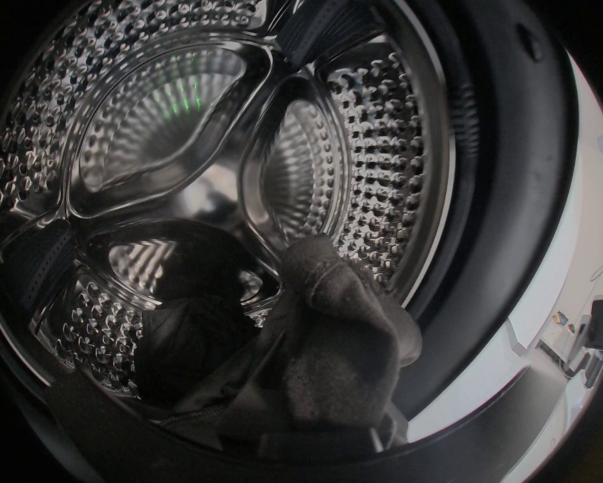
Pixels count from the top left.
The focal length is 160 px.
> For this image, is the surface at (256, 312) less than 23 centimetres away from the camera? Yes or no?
No.
